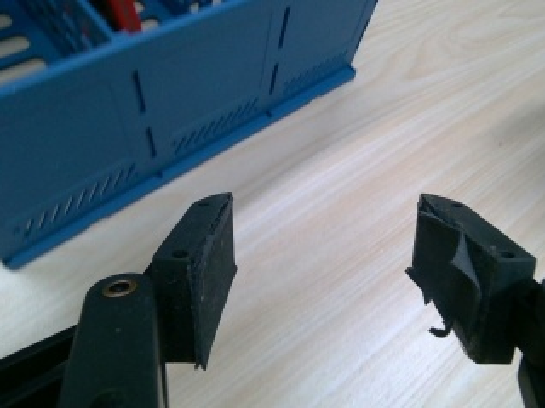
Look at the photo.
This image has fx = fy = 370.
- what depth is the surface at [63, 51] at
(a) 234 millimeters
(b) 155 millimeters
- (a)
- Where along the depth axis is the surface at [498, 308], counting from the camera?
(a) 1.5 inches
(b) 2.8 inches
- (b)
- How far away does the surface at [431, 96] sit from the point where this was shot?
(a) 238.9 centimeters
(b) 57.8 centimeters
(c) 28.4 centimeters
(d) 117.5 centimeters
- (c)
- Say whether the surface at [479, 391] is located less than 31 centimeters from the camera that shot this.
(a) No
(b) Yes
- (b)
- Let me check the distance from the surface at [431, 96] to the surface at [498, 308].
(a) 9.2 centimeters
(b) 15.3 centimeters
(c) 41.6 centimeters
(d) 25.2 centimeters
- (d)
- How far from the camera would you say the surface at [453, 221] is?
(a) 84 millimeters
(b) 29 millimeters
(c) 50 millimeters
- (a)
